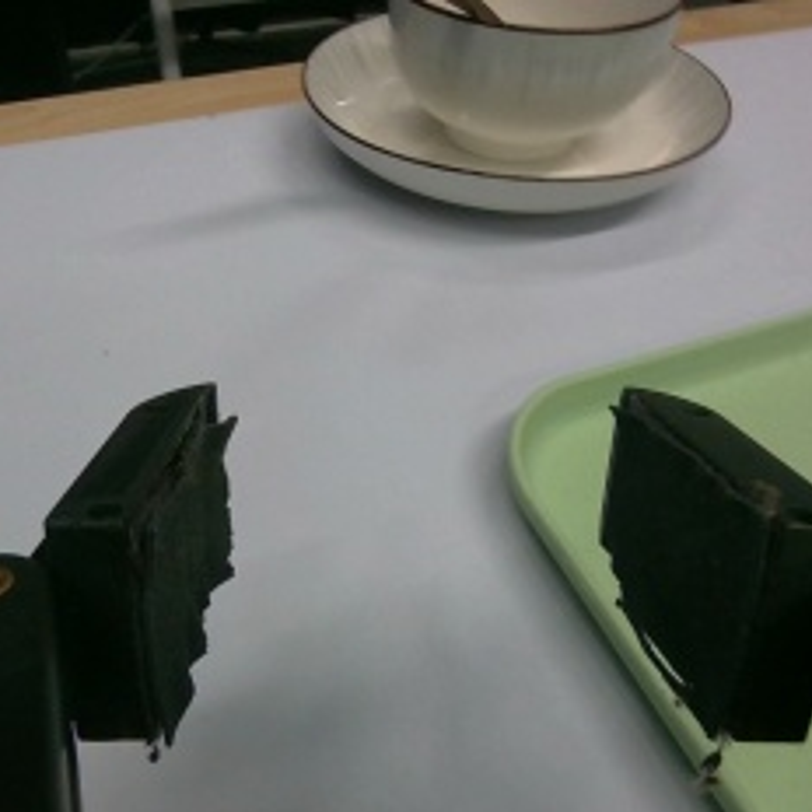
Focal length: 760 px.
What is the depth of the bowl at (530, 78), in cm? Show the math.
Actual size ≈ 9.5 cm
Edge pixels: (404, 80), (656, 80)
Apparent size = 656 - 404 = 252 px
Depth = focal length · actual size / apparent size = 760 · 9.5 / 252 = 28.7 cm
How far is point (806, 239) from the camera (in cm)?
29.6
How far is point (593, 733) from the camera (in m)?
0.160
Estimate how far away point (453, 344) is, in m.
0.248
